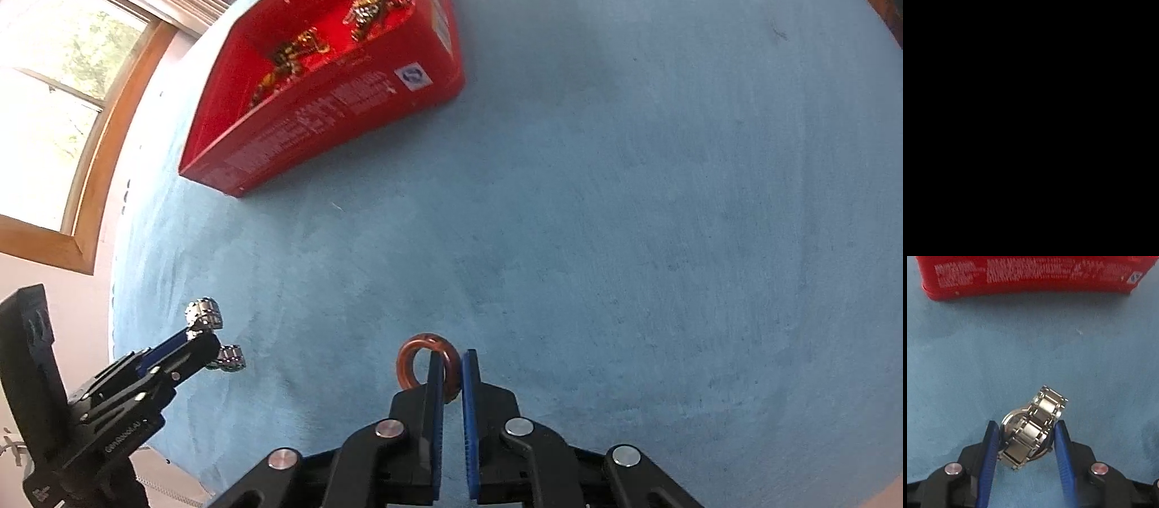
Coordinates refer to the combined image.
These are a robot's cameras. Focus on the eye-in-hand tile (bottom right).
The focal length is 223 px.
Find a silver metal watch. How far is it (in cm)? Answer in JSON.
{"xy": [1031, 426], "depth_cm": 11.5}
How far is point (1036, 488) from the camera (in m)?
0.16
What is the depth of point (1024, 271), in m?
0.18
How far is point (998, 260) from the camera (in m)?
0.16
